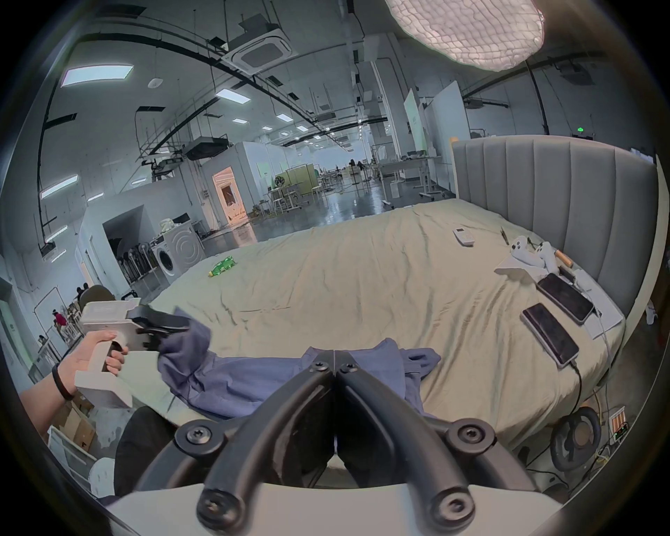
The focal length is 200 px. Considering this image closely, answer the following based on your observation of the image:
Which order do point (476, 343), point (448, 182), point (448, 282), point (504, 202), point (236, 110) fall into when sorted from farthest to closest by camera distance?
point (236, 110), point (448, 182), point (504, 202), point (448, 282), point (476, 343)

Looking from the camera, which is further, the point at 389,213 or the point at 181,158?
the point at 181,158

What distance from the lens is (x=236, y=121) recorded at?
5642 millimetres

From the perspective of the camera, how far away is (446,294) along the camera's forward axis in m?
0.406

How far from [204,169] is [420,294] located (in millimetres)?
9024

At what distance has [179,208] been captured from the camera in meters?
6.081

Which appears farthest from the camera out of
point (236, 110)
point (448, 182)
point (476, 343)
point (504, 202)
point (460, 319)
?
point (236, 110)

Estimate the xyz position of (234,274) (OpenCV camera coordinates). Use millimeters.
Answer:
(-481, 32, 865)

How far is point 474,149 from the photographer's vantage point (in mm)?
684

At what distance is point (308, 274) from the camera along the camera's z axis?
66.8 cm

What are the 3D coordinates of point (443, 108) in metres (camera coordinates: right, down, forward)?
(1.721, -2.554, 2.163)

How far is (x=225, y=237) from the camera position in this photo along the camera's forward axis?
17.888 feet

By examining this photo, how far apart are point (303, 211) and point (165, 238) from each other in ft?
11.649

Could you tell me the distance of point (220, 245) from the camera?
4.609 m

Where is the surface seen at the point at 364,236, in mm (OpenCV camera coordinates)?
(125, -136, 843)

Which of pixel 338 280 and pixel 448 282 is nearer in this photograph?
pixel 448 282

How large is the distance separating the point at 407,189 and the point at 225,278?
14.807 ft

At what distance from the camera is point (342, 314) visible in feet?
1.474

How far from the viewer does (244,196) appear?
683.2cm

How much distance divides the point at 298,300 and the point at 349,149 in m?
7.651

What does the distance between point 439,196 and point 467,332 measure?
11.705 ft

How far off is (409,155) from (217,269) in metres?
3.553

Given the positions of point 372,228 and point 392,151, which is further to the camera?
point 392,151
